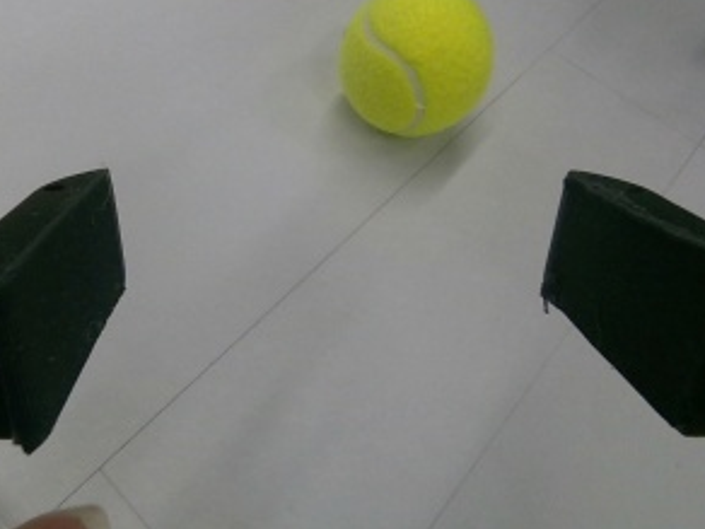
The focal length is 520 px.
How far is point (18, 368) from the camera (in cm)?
6.8
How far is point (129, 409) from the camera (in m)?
0.177
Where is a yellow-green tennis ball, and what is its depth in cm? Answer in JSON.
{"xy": [416, 47], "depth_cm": 20.3}
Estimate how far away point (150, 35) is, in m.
0.271
